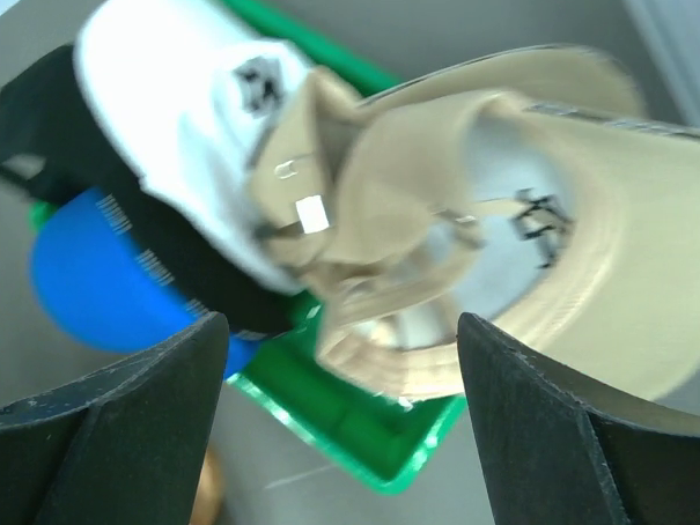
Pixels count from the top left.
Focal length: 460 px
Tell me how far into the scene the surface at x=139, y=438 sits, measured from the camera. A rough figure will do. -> 87 millimetres
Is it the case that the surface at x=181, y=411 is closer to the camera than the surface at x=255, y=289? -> Yes
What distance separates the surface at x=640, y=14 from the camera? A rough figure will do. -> 314 millimetres
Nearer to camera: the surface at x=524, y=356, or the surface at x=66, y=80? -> The surface at x=524, y=356
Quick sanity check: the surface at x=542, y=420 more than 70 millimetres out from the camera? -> Yes
